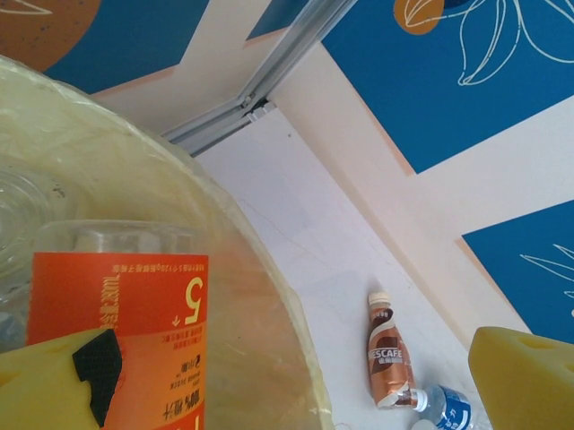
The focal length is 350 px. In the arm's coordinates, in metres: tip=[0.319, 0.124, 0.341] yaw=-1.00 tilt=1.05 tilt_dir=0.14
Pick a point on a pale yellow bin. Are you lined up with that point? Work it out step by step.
Pale yellow bin: at (264, 374)
Spot straight below the gripper: (94, 375)
Offset right in the picture: about 0.024 m
Offset up in the picture: about -0.005 m
Picture right, in the arm's axes = (cos(yaw), sin(yaw)) = (cos(-1.00), sin(-1.00)) = (0.540, -0.841)
Picture up, in the arm's axes = (-sin(yaw), cos(yaw)) = (0.841, 0.540)
Move = offset right * picture right + offset up * picture up = 0.024 * (0.540, -0.841) + (-0.005) * (0.841, 0.540) = (0.009, -0.023) m
Goal = tip + move = (0.319, 0.124) + (0.009, -0.023) = (0.328, 0.101) m
Distance to move = sqrt(0.009^2 + (-0.023)^2) = 0.025 m
Lined up (within 0.02 m)? 0.025 >= 0.02, so no
